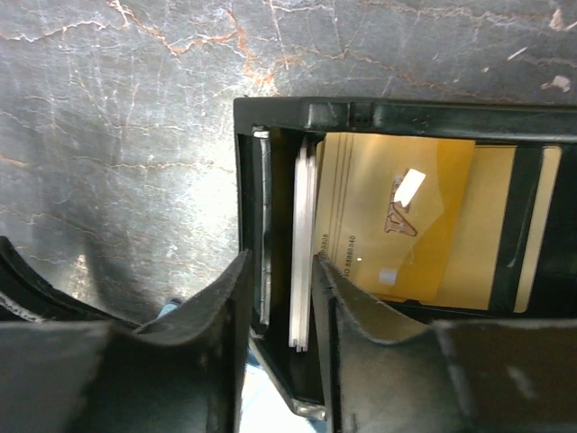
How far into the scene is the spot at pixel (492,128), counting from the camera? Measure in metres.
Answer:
0.090
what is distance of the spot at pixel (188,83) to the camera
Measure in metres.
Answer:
0.188
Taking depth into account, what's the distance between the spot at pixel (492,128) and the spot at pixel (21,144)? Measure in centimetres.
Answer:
26.1
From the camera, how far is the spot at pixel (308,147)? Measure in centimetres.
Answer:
13.8
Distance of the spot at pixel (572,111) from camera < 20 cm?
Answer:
Yes.
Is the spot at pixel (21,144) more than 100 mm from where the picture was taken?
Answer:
Yes.
